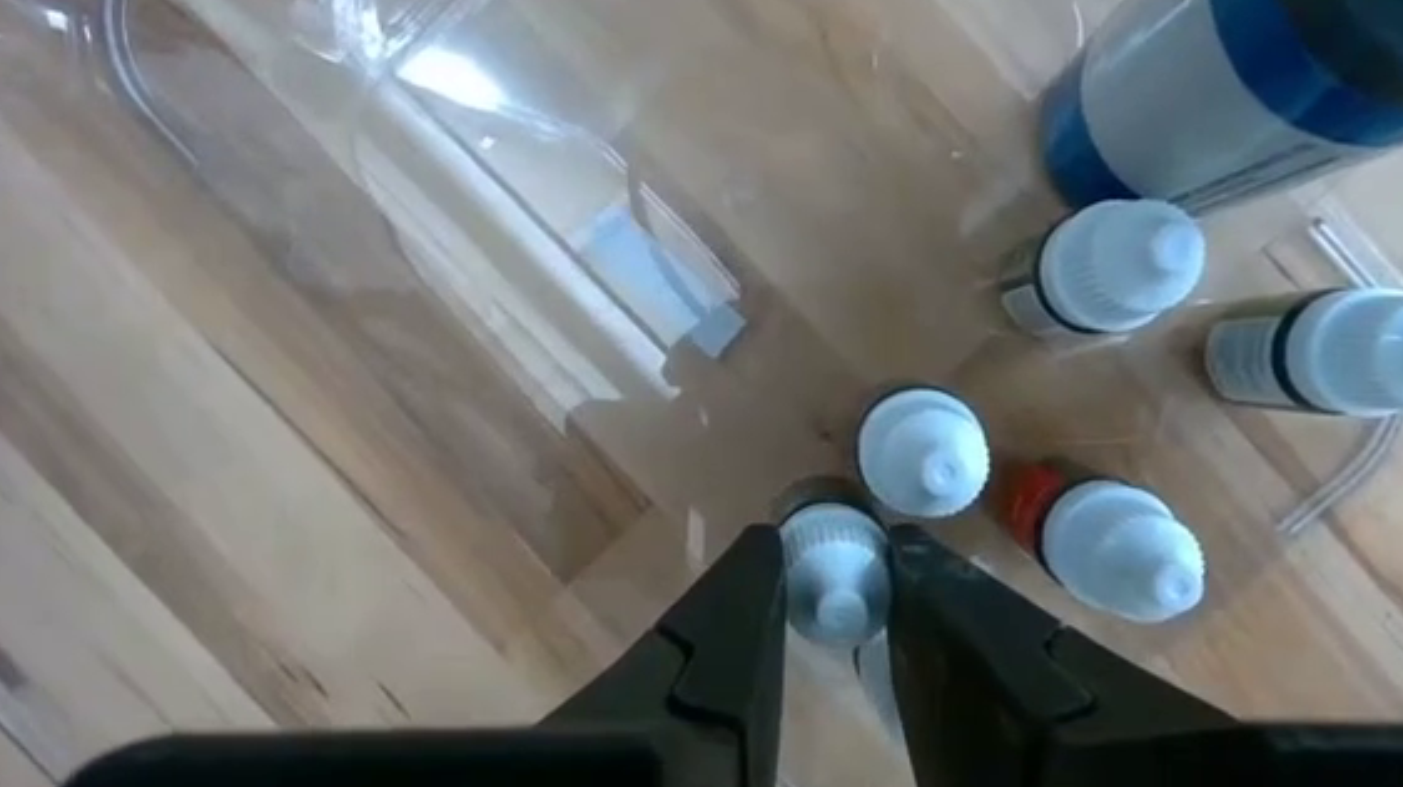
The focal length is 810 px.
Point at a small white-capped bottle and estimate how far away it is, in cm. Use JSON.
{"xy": [1356, 352], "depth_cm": 10.6}
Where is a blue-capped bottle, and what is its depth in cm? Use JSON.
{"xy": [1257, 75], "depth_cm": 8.2}
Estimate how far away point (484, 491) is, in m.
0.155
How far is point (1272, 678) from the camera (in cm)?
15.1
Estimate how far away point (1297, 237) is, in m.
0.145
